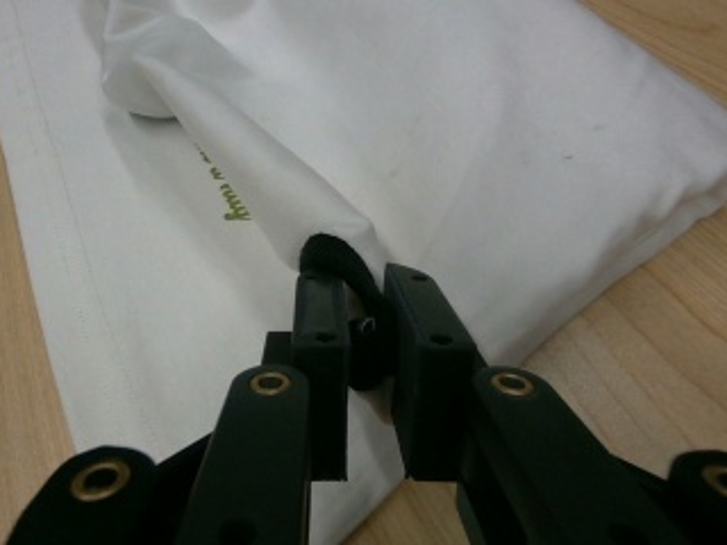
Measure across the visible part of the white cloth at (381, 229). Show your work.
Physical span ≈ 20.8 cm
Edges: (21, 229), (684, 229)
Span in pixels = 684 - 21 = 663 px
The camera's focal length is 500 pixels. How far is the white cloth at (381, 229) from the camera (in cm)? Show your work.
Depth = focal length × physical span / span in pixels = 500 × 20.8 / 663 = 15.7 cm
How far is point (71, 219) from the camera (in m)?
0.171
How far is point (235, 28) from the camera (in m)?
0.197
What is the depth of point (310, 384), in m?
0.073
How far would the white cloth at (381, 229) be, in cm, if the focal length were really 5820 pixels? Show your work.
Depth = focal length × physical span / span in pixels = 5820 × 20.8 / 663 = 182.6 cm
